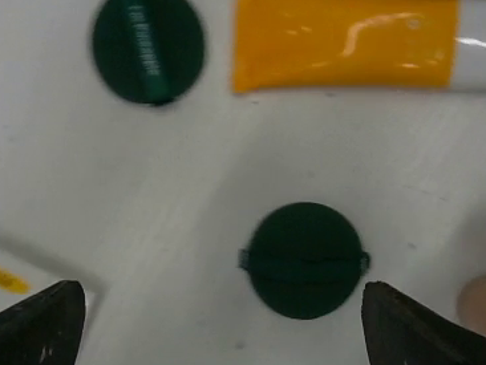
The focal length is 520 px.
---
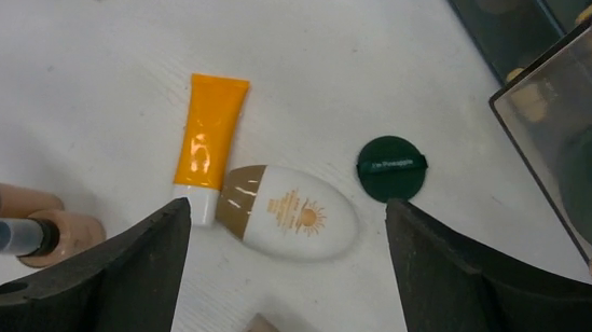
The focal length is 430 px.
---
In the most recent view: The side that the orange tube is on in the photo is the left.
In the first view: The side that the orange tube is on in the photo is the right.
